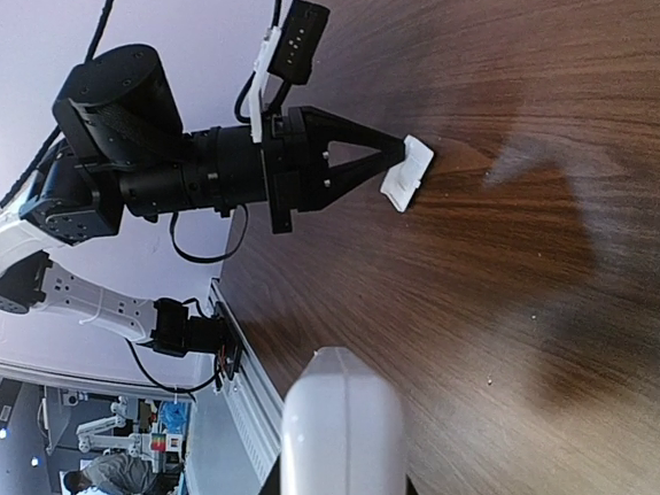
<question>Where along the depth axis is the spot at pixel column 90, row 428, counting from the camera?</question>
<answer>The distance between the lens and the spot at pixel column 90, row 428 is 1156 mm.</answer>
<question>Compare the depth of the spot at pixel column 57, row 466 and the spot at pixel column 79, row 108; which is closer to the camera?</question>
<answer>Between the spot at pixel column 57, row 466 and the spot at pixel column 79, row 108, the one more in the foreground is the spot at pixel column 79, row 108.</answer>
<question>nearer the camera? the spot at pixel column 492, row 273 or the spot at pixel column 505, row 414</question>
<answer>In the comparison between the spot at pixel column 492, row 273 and the spot at pixel column 505, row 414, the closer to the camera is the spot at pixel column 505, row 414.</answer>
<question>Which one is closer up, the spot at pixel column 575, row 493 or the spot at pixel column 113, row 478?</question>
<answer>Of the spot at pixel column 575, row 493 and the spot at pixel column 113, row 478, the lower depth value goes to the spot at pixel column 575, row 493.</answer>
